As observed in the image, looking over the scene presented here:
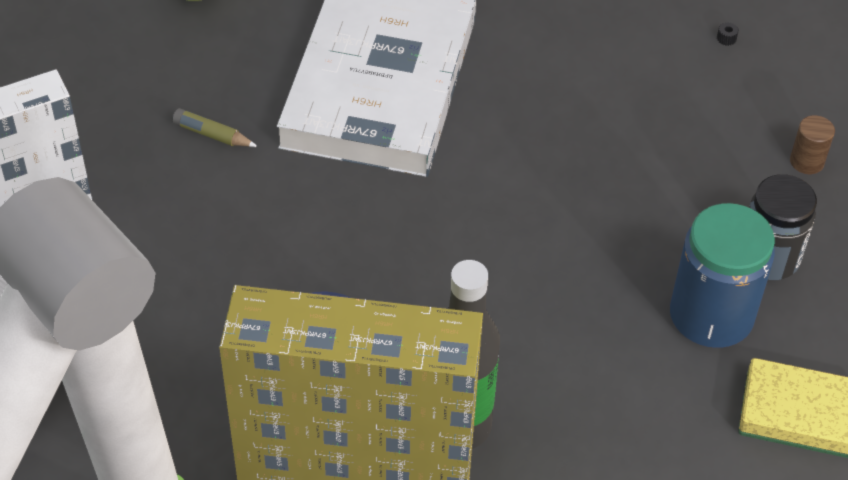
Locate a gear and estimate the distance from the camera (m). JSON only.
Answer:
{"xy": [727, 34], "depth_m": 1.864}

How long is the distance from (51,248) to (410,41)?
36.12 inches

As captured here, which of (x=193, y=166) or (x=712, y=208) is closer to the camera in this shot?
(x=712, y=208)

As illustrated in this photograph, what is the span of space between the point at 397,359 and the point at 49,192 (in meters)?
0.372

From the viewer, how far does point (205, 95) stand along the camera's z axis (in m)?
1.814

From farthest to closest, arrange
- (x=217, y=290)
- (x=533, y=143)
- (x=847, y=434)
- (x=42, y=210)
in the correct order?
(x=533, y=143), (x=217, y=290), (x=847, y=434), (x=42, y=210)

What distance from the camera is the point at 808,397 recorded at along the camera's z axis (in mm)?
1564

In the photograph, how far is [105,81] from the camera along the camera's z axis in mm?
1823

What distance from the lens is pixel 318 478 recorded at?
141.2cm

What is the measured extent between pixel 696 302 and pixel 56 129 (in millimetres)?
622

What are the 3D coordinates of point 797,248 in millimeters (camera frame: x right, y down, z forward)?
(360, 8, 1637)

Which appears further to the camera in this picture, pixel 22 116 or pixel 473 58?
pixel 473 58

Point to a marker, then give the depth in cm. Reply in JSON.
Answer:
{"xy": [210, 128], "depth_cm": 176.4}

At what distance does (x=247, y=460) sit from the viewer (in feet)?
4.603

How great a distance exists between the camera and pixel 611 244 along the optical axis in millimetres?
1702

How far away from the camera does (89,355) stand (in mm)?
1017

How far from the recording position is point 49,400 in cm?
100.0

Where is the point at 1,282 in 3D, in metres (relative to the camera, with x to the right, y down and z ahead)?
(-0.409, 0.041, 1.645)

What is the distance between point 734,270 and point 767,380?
119 millimetres
